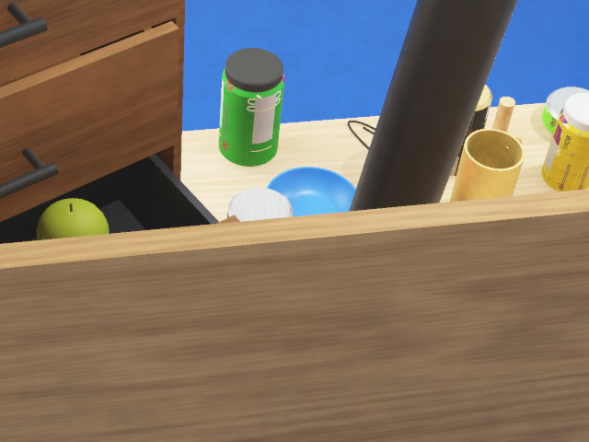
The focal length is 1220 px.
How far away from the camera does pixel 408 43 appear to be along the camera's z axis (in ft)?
3.496

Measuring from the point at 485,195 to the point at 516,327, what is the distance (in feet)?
1.969

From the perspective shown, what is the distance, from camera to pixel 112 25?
3.267 ft

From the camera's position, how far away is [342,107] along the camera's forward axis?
2.882 meters

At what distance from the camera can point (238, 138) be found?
5.049 ft

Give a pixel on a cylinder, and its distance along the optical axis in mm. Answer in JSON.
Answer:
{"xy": [503, 113], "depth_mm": 1624}

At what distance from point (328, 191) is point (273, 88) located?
0.151m

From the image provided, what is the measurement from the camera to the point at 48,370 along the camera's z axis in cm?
81.6

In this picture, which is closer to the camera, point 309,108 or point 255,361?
point 255,361

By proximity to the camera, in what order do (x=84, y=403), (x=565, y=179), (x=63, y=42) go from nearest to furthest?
(x=84, y=403), (x=63, y=42), (x=565, y=179)

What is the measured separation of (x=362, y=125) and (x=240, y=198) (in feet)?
1.065

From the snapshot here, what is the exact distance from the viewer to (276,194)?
139.5 centimetres

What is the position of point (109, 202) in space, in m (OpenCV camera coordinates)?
(-0.196, -0.020, 1.289)

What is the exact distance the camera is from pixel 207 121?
2809mm

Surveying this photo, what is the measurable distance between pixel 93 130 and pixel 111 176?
206 mm

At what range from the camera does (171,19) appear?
1.064 m

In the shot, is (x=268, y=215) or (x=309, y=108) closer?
(x=268, y=215)

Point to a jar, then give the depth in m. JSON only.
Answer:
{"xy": [250, 107], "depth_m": 1.498}

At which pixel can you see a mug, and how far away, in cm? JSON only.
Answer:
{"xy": [490, 155], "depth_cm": 152.5}

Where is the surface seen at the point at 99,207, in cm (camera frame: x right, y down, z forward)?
(-20.5, -1.4, 128.5)
